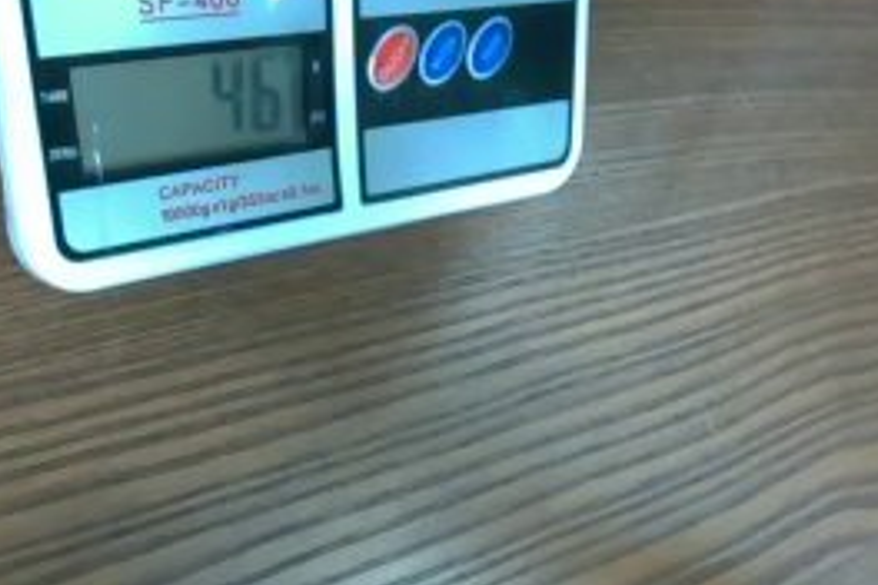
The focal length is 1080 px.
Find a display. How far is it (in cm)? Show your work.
Pixel: (174, 111)
Edges: (184, 54), (195, 156)
Size in the image = √((195 - 184)² + (156 - 54)²) = 103 px
Physical size ≈ 2.0 cm
Depth = focal length · physical size / size in the image = 1080 · 2.0 / 103 = 21.0 cm
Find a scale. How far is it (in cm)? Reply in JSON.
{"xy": [284, 21], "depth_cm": 22.0}
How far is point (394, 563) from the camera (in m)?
0.291
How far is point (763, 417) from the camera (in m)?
0.371
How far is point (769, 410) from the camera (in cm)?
37.3
